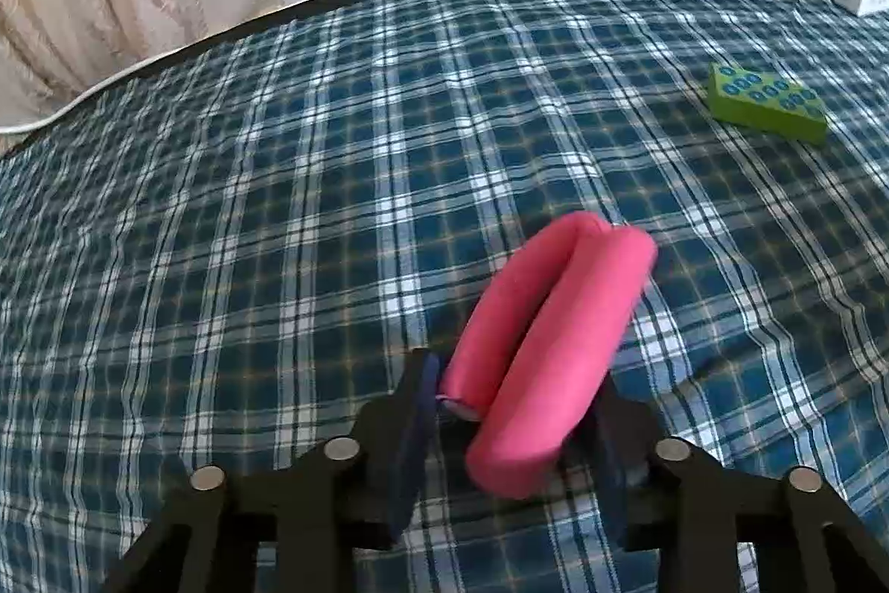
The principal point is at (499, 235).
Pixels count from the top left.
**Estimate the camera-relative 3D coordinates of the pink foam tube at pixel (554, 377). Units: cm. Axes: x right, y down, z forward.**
(1.1, 2.9, 9.4)

